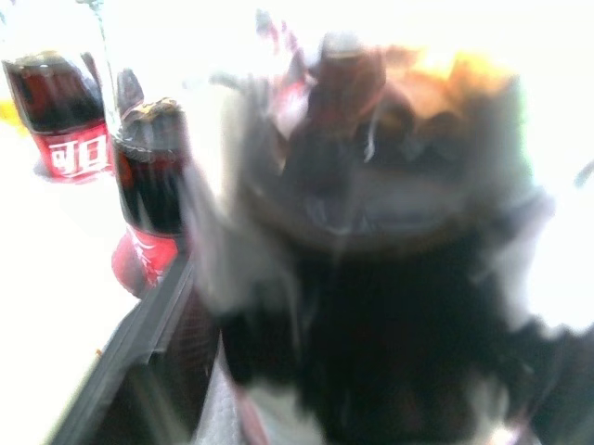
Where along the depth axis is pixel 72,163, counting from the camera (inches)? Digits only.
6.5
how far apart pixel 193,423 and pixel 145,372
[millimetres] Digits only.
16
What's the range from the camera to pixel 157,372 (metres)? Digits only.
0.058
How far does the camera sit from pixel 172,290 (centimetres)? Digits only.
6.4
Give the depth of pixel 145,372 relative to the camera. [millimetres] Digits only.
56
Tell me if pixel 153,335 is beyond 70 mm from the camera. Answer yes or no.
no
